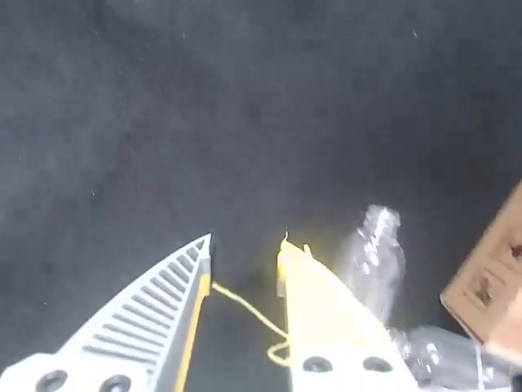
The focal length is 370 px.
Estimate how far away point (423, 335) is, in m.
0.26
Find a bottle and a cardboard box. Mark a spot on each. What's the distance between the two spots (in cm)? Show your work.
Bottle: at (370, 263), depth ~ 24.6 cm
Cardboard box: at (483, 296), depth ~ 22.9 cm
Gap across the image ~ 6.6 cm
Depth gap = 24.6 - 22.9 = 1.7 cm
Total distance = sqrt(gap across the image**2 + depth gap**2) = sqrt(6.6**2 + 1.7**2) = 6.8 cm
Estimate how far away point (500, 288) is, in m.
0.22
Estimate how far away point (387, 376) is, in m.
0.07
